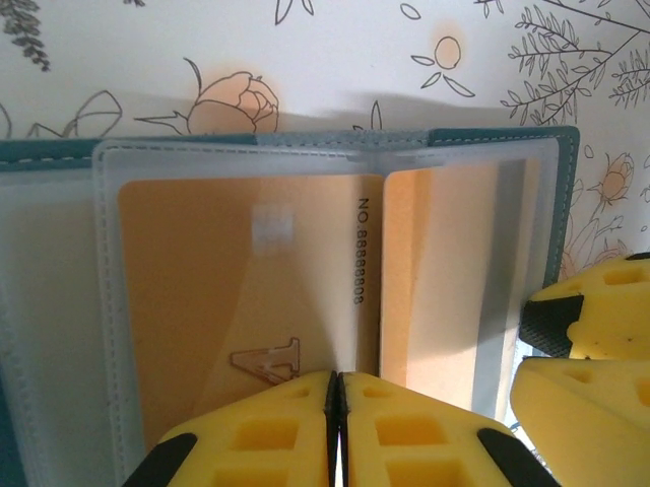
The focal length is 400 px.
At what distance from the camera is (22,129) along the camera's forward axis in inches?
2.61

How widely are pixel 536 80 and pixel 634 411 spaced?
0.092m

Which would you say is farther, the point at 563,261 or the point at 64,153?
the point at 563,261

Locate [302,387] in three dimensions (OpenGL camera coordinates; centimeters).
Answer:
(-0.5, -2.9, -8.0)

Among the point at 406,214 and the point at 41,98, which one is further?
the point at 406,214

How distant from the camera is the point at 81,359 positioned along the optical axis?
0.072 meters

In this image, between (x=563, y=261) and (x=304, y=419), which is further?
(x=563, y=261)

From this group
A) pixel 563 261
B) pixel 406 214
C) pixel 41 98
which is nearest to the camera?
pixel 41 98

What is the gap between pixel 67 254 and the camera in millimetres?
68

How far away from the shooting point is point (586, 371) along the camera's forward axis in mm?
84

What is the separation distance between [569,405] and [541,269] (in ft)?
0.181

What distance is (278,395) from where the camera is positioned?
0.076 m

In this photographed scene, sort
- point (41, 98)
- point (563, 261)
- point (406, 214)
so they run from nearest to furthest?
point (41, 98), point (406, 214), point (563, 261)

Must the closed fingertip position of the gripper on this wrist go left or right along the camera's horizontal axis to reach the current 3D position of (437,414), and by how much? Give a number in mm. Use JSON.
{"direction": "right", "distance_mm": 17}

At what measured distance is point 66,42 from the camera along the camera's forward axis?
6.7 centimetres

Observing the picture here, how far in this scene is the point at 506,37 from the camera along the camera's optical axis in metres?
0.108

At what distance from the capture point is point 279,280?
0.080 m

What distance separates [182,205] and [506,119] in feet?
0.309

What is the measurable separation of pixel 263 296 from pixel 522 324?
0.287ft

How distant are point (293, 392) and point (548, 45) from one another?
0.120 metres

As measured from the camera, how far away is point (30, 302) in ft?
0.220

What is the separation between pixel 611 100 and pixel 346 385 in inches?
5.24

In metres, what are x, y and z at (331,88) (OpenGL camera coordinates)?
(0.001, 0.035, -0.089)

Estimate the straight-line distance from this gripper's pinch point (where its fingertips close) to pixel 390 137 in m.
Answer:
0.062

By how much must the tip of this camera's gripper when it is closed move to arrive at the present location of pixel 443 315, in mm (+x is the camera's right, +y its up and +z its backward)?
(28, 16, -8)

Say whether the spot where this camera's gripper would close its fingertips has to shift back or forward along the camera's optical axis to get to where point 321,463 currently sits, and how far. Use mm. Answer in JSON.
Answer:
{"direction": "back", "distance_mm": 38}

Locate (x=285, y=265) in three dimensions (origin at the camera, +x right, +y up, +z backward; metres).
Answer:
(-0.009, -0.004, -0.080)
